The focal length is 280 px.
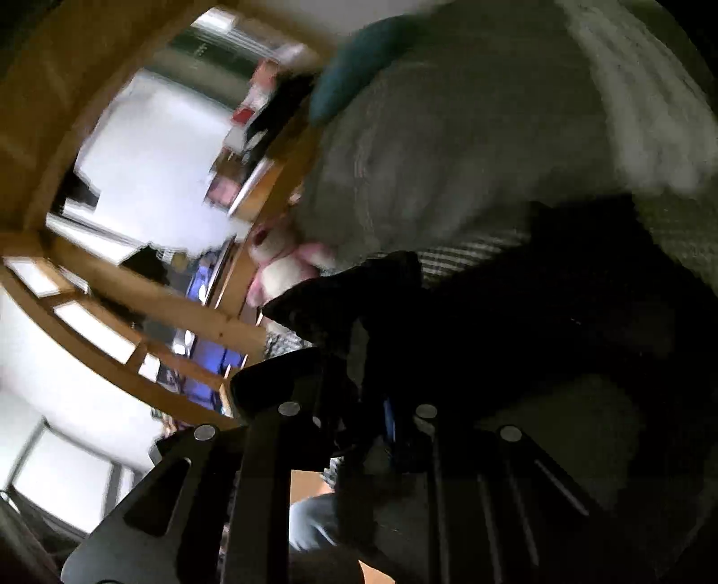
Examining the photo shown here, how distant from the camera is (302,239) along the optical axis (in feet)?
2.577

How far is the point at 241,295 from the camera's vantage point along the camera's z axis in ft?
2.610

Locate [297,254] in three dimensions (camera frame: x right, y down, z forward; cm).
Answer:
(-16.3, -10.5, 72.5)

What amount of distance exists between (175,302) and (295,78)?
93.3 centimetres

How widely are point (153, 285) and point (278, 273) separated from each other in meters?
0.358

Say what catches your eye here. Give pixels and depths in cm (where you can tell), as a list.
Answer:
- plush toy (283, 265): 71.2 cm
- quilt (449, 157)
- dark garment (539, 315)

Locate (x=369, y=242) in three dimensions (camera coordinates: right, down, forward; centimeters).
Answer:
(2.7, -11.3, 59.6)

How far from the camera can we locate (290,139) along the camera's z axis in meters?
0.873

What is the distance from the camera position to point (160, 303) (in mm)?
620

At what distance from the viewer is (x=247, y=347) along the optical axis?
804 millimetres

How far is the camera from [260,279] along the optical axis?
0.781 m

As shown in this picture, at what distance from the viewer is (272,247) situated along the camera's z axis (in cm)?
72.7

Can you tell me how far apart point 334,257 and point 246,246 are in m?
0.297

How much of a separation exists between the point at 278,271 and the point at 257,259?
89 millimetres

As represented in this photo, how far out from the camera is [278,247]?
0.731m
